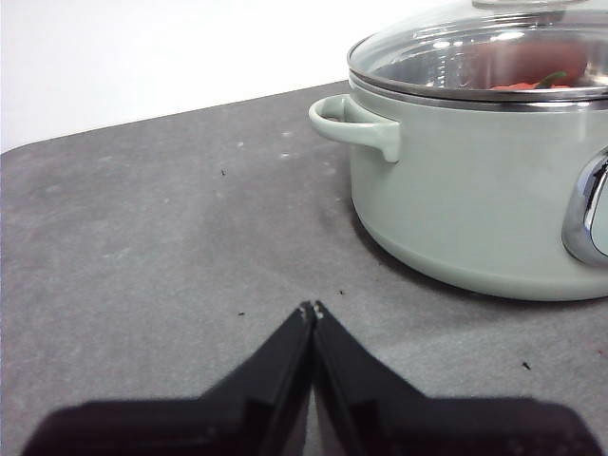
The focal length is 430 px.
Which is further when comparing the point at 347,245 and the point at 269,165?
the point at 269,165

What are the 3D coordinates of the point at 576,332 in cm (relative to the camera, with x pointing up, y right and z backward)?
(-6.1, 15.6, -25.5)

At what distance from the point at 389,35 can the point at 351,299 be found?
0.22m

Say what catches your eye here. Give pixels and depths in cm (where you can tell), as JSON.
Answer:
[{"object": "table", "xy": [143, 247], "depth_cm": 39.7}, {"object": "pumpkin", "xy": [522, 86]}]

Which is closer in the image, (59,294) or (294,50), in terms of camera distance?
(59,294)

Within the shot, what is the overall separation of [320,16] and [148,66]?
29.5 centimetres

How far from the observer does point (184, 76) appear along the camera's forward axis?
71.7cm

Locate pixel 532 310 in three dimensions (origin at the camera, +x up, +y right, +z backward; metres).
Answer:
(-0.052, 0.140, -0.273)

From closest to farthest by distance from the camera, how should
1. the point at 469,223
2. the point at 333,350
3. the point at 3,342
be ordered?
1. the point at 333,350
2. the point at 469,223
3. the point at 3,342

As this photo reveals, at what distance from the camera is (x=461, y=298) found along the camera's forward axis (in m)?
0.29

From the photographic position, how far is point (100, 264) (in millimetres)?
383

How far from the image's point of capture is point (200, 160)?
0.55 m

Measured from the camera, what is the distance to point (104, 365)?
0.931 ft

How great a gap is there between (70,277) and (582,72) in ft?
1.52

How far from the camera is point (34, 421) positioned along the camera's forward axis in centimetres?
25.5

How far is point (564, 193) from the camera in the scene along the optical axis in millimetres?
214

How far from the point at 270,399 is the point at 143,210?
1.382 feet

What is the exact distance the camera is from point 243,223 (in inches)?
16.16
